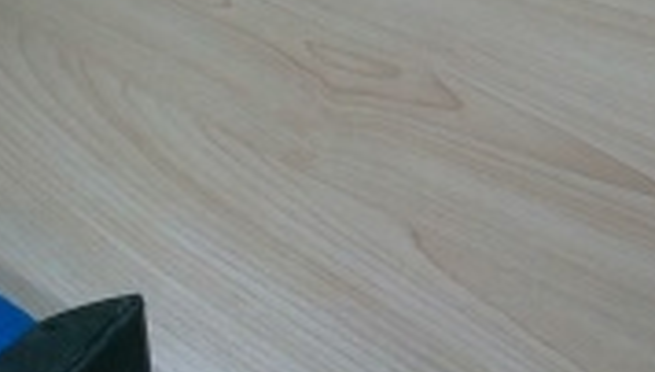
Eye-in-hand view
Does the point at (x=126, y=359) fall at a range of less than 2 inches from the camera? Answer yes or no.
no
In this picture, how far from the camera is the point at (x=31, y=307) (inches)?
8.9 inches
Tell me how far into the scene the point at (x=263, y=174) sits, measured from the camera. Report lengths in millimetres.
246 millimetres
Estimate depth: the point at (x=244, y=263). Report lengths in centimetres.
22.5 centimetres
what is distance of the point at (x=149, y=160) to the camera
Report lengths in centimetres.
25.7 centimetres
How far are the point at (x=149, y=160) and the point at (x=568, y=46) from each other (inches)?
5.5 inches
